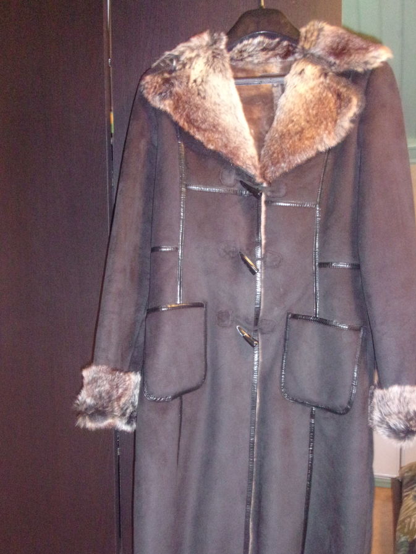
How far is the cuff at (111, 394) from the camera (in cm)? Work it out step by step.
Edge pixels: (104, 365), (104, 429)
True size: about 12.6 cm
Size in the image = 429 - 365 = 64 px
Focal length: about 500 px
Depth = focal length * true size / size in the image = 500 * 12.6 / 64 = 98.4 cm
